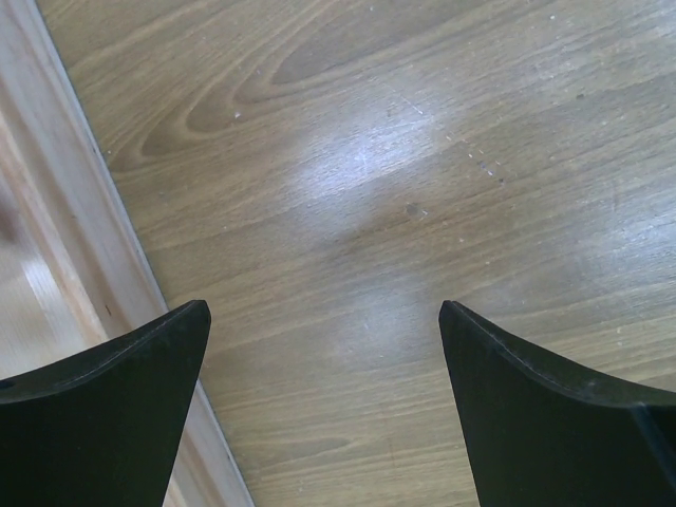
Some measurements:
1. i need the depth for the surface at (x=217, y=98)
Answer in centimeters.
Approximately 22.4 centimeters.
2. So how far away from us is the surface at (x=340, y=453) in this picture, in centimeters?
The surface at (x=340, y=453) sits about 26.4 centimeters away.
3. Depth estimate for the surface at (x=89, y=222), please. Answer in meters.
Maybe 0.231 meters.
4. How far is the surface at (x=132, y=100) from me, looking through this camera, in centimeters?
Roughly 23.8 centimeters from the viewpoint.
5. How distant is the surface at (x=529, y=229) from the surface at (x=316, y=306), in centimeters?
Just about 12.1 centimeters.
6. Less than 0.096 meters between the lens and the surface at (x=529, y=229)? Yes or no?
no
